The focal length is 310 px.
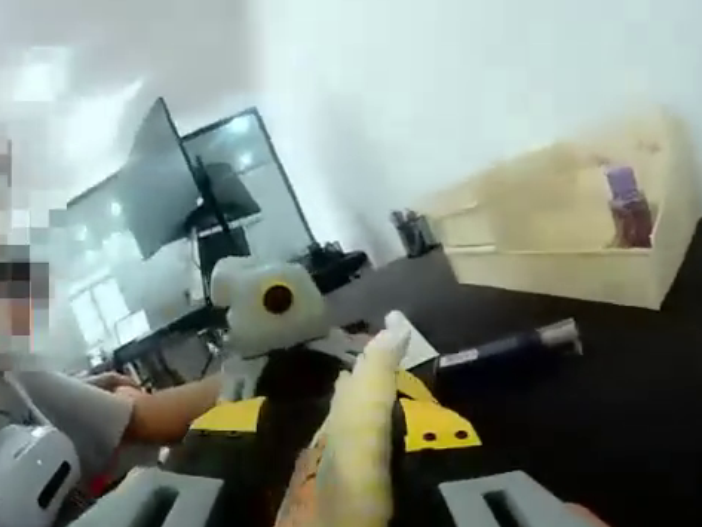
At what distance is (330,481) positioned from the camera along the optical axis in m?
0.079

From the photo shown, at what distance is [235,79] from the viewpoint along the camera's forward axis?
2124 millimetres

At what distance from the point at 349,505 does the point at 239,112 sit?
300.2cm

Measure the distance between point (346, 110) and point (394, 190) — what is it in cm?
35.4

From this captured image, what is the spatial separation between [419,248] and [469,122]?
1.247 ft

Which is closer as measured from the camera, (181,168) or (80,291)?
(181,168)

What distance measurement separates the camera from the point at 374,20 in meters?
0.632

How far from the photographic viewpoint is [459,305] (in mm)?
400

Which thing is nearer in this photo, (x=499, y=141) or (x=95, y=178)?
(x=499, y=141)

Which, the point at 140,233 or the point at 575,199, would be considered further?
the point at 140,233

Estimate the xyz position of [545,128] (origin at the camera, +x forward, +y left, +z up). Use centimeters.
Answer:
(40.7, -32.1, 21.7)

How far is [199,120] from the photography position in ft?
7.762

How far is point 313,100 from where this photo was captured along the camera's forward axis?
129.3 centimetres

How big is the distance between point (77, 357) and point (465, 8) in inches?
147.32

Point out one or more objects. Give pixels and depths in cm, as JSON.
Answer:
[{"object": "monitor", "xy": [171, 208], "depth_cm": 82.0}]

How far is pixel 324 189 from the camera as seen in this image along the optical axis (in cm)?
181.1

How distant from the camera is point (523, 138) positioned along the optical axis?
46.5 centimetres

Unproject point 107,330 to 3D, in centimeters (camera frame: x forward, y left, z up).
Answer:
(229.2, 231.0, -65.8)
